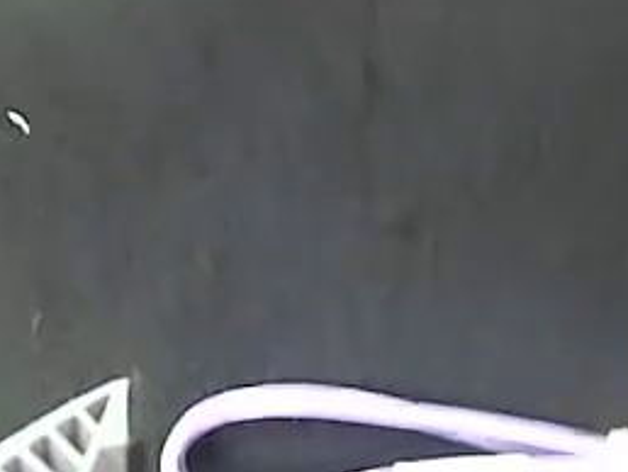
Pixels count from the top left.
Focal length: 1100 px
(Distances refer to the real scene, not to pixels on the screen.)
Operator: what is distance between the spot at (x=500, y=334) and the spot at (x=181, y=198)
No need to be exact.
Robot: 9 centimetres.
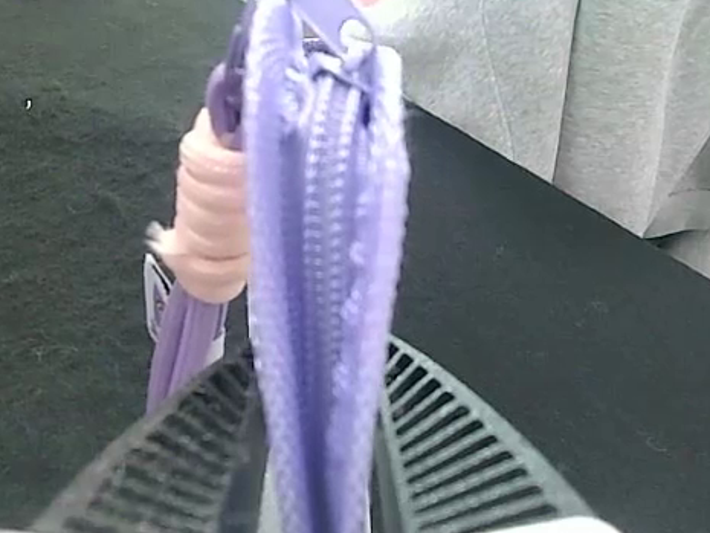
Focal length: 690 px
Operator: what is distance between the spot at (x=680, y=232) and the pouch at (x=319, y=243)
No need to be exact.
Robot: 71 centimetres.
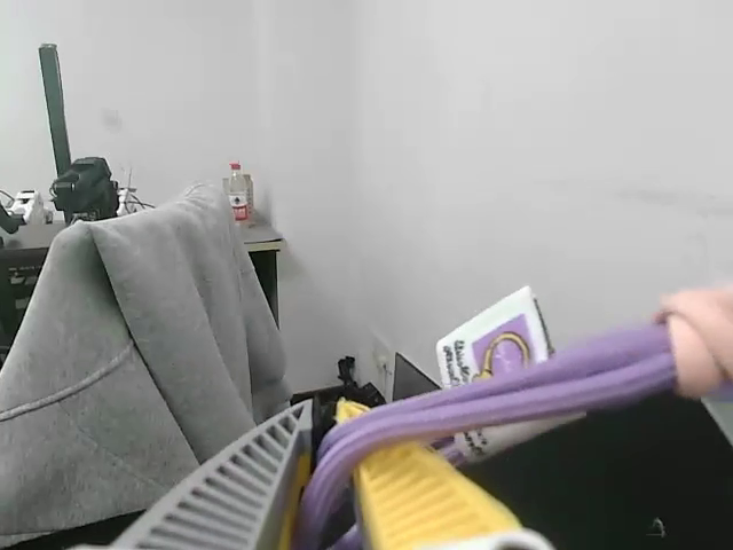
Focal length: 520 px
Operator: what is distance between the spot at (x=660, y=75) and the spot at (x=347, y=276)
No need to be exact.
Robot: 111 centimetres.
